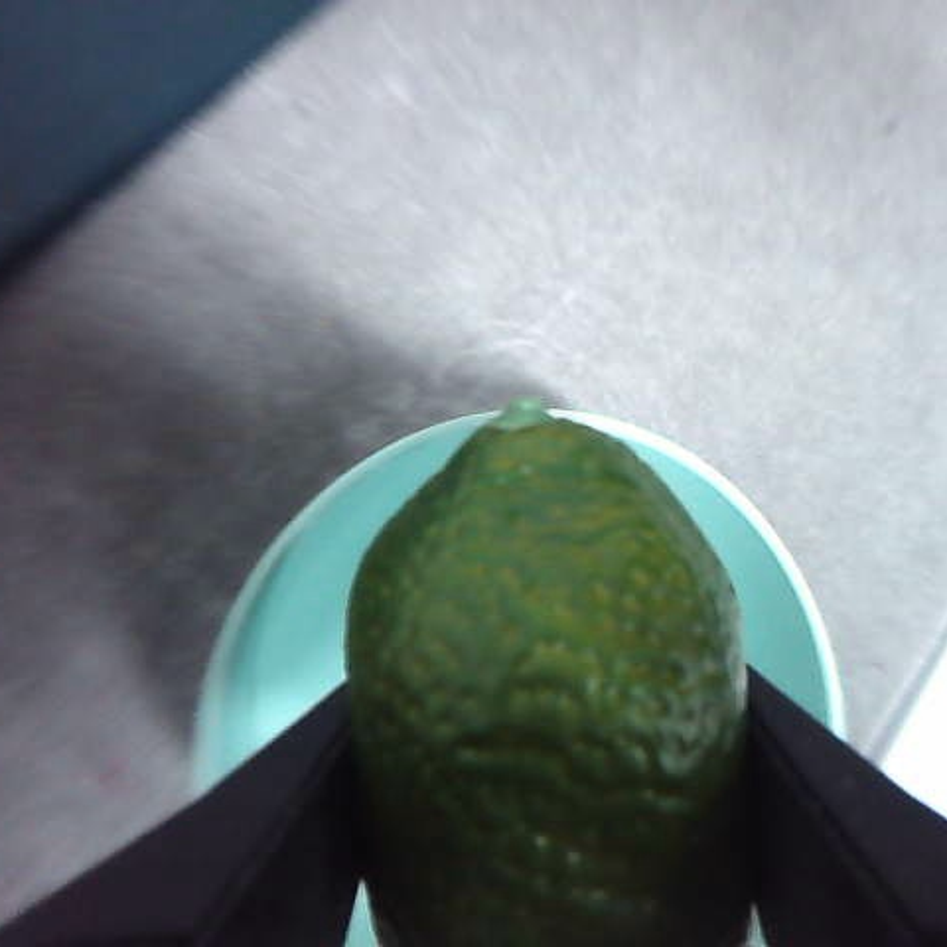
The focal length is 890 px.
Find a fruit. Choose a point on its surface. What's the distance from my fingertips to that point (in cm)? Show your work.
Where the fingertips would meet: at (562, 690), depth ≈ 12.3 cm
Fruit: at (547, 685), depth ≈ 9.6 cm
Ahead = object depth - fingertip depth = 9.6 - 12.3 = -2.7 cm
Right of the fingertips ≈ -0.2 cm
Down from the fingertips ≈ -0.7 cm
Straight-line distance = √(ahead² + right² + down²) = √((-2.7)² + (-0.2)² + (-0.7)²) = 2.8 cm
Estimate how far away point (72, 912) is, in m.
0.070
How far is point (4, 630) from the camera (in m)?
0.191
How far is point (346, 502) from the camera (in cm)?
16.6
